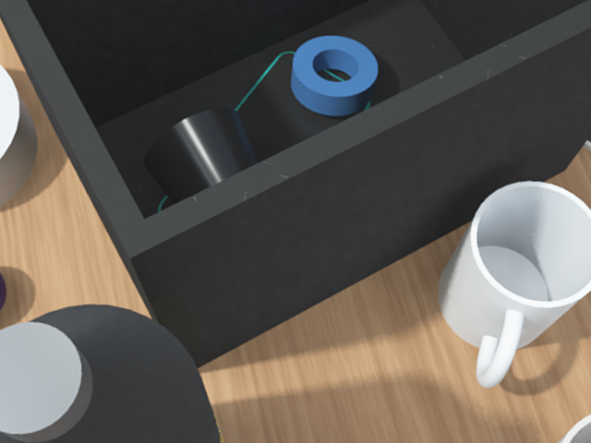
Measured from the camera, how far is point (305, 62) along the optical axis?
23.25 inches

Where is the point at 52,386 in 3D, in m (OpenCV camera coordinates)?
(-0.065, 0.044, 0.226)

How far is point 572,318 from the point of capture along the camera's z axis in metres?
0.56

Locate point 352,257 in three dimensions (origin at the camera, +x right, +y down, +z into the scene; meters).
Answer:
(0.034, 0.022, 0.507)

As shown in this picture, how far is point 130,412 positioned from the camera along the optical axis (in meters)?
0.26

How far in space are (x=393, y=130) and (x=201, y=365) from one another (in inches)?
9.47

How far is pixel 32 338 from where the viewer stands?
230mm

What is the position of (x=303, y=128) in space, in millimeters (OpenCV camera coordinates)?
(5, -65, 597)

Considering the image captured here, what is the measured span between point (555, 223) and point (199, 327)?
22.2cm

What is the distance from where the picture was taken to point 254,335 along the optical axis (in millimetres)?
544

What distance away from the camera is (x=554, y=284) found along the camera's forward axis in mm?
550

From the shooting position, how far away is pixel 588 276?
482 mm

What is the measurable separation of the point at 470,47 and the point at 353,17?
91 mm

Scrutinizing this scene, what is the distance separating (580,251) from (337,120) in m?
0.19

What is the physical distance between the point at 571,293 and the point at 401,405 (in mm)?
125

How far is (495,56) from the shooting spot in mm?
377

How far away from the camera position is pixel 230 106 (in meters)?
0.61
